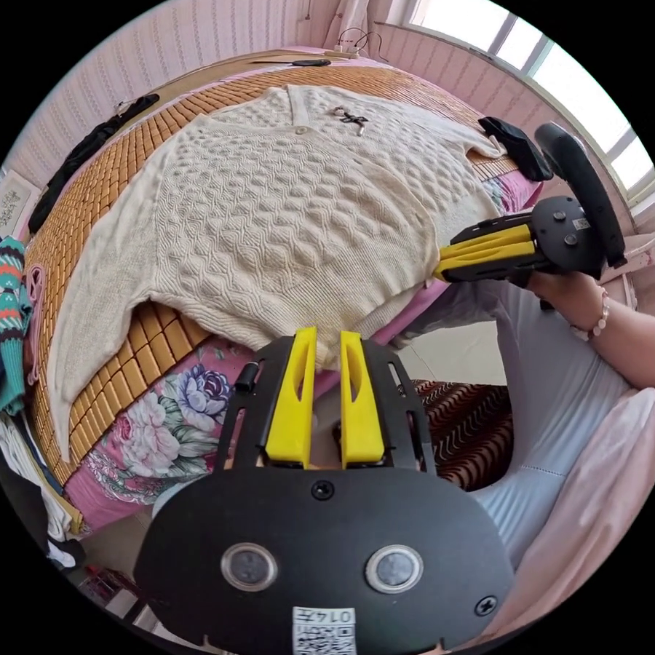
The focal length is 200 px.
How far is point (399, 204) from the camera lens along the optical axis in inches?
8.20

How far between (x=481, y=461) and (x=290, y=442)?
29.3 centimetres

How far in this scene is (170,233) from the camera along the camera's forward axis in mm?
181

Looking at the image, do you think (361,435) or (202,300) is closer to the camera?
(361,435)

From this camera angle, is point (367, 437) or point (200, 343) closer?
point (367, 437)

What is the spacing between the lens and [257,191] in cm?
20.2

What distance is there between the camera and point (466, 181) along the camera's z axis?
0.770 feet

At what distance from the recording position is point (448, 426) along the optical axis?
0.984 ft

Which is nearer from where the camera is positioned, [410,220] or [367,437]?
[367,437]

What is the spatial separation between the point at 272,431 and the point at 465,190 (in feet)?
1.259

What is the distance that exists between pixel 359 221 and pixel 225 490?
0.760ft

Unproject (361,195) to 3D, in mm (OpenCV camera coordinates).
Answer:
(38, -152, 205)

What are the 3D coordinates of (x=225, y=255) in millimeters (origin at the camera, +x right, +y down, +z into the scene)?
(-102, -72, 183)

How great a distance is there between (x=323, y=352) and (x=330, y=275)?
2.82 inches

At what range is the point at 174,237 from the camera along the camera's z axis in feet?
0.592

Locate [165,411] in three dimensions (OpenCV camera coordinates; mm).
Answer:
(-167, 85, 160)

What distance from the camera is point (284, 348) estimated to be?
0.103 m

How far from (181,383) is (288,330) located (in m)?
0.124

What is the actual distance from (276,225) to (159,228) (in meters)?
0.154

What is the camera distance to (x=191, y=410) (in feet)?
0.549

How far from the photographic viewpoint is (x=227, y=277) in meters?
0.178

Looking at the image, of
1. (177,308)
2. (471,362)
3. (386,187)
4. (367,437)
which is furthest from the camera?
(471,362)

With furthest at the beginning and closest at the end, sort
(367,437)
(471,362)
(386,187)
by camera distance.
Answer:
(471,362)
(386,187)
(367,437)
